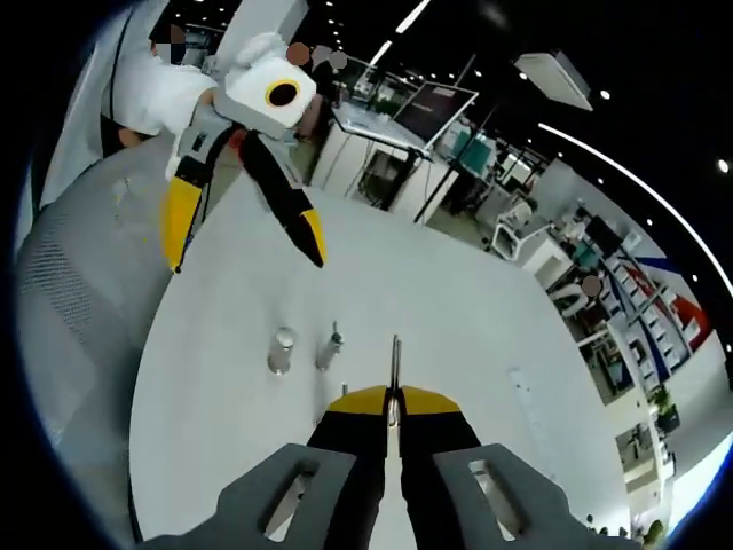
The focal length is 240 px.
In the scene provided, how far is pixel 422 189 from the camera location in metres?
2.050

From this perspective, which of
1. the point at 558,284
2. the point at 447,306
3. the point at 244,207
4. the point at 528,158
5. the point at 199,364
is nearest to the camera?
the point at 199,364

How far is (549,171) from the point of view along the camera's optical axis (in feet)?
13.313

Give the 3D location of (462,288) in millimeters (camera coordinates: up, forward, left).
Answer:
(-16, 535, -186)

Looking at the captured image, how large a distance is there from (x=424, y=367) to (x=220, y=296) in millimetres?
290

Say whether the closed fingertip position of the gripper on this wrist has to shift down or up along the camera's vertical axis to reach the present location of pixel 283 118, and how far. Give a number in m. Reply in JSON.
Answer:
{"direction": "up", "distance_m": 0.196}

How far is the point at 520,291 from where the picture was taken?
0.723 meters

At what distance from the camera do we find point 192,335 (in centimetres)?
20.2

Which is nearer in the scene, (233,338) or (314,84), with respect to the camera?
(314,84)

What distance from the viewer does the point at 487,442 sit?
0.892ft

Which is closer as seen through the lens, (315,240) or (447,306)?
(315,240)

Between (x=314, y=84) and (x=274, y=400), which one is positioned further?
(x=274, y=400)

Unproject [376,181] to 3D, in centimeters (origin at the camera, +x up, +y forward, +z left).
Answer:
(112.4, 259.1, 4.9)

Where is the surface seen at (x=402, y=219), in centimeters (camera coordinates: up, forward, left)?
(16.8, 64.8, -6.0)

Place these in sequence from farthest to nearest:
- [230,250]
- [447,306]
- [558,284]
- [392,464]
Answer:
[558,284] → [447,306] → [230,250] → [392,464]

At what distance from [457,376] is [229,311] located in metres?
0.333

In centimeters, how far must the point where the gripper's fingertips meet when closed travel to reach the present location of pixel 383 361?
18.4

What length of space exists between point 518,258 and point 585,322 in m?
1.989

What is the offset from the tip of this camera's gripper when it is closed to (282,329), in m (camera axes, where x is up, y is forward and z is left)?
(0.019, 0.074, 0.091)

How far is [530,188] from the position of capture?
4422 millimetres

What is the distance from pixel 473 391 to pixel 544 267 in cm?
354.4

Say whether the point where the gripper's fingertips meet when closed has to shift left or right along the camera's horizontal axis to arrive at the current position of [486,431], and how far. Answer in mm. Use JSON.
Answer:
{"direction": "right", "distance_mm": 153}

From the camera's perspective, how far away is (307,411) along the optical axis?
0.215 meters

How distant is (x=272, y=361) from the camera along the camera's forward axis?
221mm

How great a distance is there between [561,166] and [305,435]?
19.806 ft

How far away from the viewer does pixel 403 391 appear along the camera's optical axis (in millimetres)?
104

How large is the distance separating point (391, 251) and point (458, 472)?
468 millimetres
